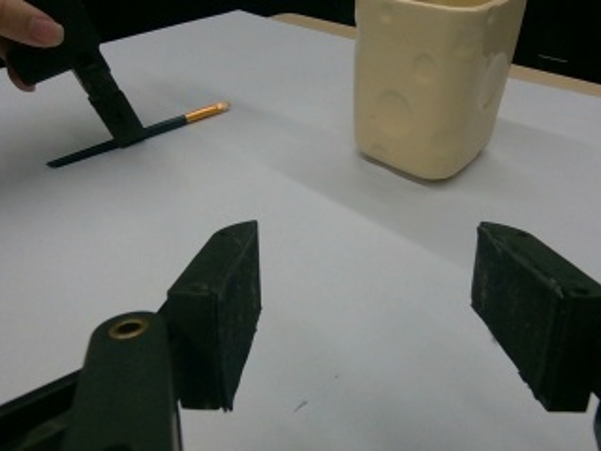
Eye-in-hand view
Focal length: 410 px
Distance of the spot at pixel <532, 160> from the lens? Approximately 282 millimetres.
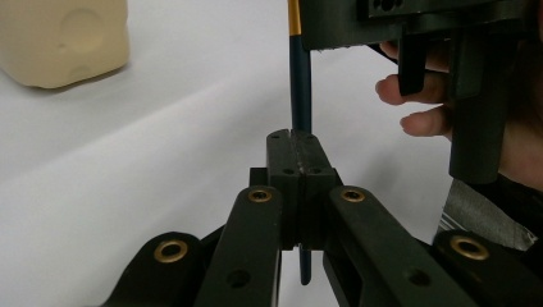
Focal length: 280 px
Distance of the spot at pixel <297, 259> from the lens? Approximately 179 millimetres.
